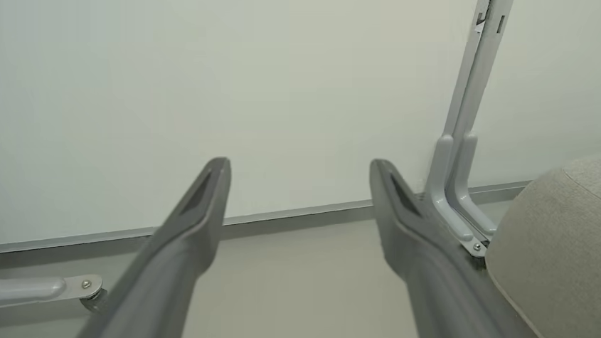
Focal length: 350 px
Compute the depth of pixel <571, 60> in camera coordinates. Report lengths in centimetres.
76.8 cm
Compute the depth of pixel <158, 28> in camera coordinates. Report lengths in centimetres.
50.9 cm
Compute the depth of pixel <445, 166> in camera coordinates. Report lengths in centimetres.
80.7 cm
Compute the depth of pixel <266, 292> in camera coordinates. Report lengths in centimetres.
67.4 cm
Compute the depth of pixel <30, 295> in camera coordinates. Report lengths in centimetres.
53.9 cm
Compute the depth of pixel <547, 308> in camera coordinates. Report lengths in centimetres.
49.1 cm
